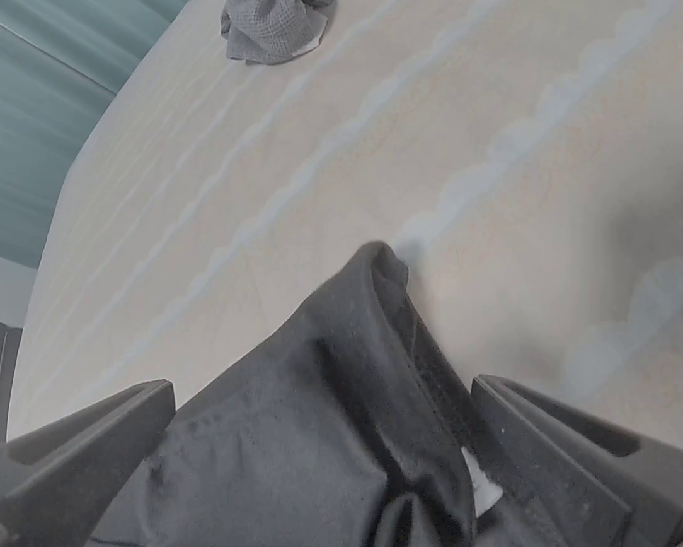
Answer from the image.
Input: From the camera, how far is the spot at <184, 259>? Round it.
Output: 23 centimetres.
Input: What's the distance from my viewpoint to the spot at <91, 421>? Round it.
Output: 6 centimetres.
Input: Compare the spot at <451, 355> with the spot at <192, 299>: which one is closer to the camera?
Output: The spot at <451, 355>.
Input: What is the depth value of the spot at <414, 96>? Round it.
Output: 15 centimetres.
